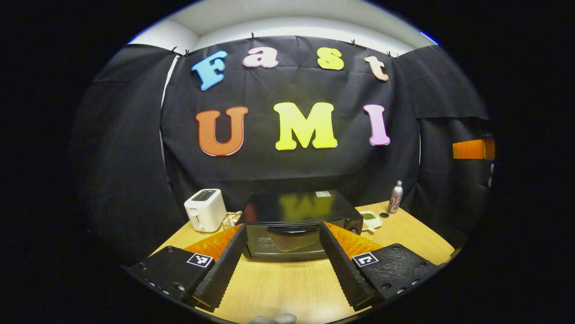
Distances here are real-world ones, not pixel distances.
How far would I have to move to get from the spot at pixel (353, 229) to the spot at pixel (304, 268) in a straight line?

19.2 cm

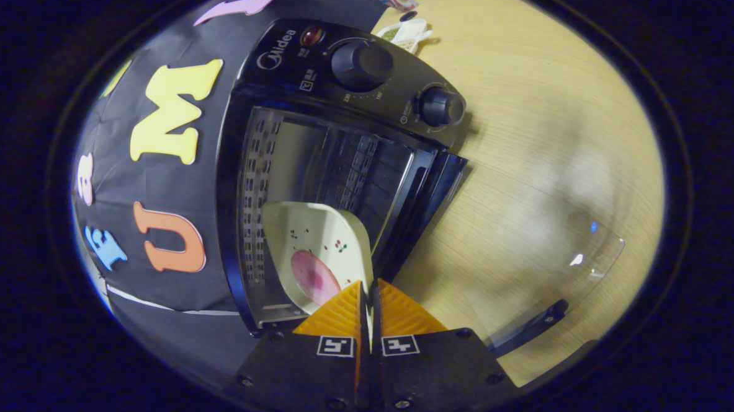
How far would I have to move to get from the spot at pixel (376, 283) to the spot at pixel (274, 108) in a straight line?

14.2 cm

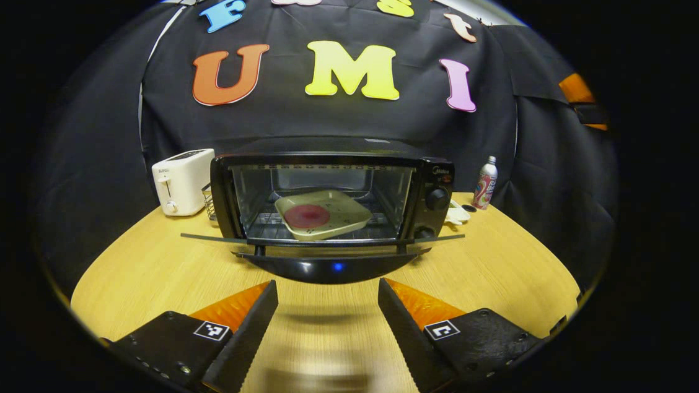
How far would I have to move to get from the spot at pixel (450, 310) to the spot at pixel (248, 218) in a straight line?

28.9 cm

